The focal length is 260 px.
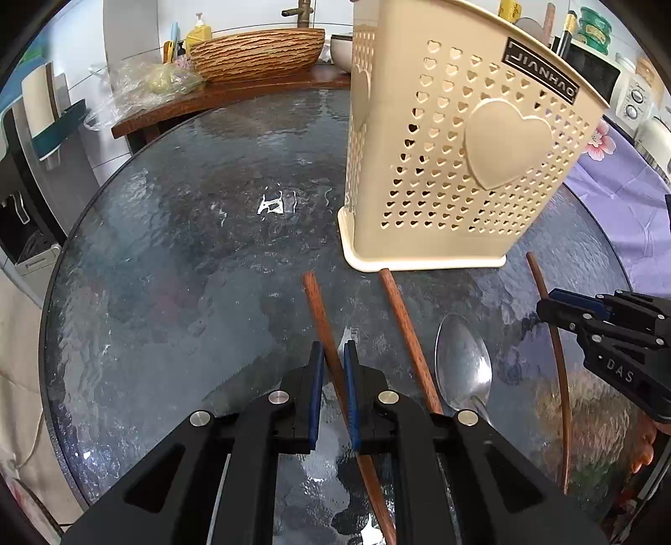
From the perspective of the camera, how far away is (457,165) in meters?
0.100

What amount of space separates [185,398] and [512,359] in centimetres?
19.8

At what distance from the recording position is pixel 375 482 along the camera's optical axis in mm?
95

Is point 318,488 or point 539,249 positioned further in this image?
point 539,249

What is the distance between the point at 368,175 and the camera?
0.354 feet

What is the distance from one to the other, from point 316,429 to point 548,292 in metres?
0.221

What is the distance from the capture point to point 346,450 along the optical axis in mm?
105

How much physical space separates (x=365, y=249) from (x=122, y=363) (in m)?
0.170

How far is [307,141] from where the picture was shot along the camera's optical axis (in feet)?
0.881

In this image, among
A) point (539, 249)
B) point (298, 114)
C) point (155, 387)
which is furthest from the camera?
point (298, 114)

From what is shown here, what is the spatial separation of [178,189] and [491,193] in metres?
0.261

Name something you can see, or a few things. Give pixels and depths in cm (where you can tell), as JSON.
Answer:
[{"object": "cream utensil holder", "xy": [457, 168], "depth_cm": 10.0}, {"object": "glass counter", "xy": [168, 272]}, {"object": "metal spoon", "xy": [461, 359], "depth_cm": 13.4}, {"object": "wooden chopstick", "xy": [316, 302], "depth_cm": 14.8}]

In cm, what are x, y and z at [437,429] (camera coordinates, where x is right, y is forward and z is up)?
(3.3, 6.8, -4.7)

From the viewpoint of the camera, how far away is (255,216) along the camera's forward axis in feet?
0.615

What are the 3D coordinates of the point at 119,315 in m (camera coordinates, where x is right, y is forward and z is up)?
(-0.149, 0.130, -0.023)

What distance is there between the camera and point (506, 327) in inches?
5.81

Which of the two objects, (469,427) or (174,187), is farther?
(174,187)

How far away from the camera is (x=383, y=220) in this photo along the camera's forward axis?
12.9 cm
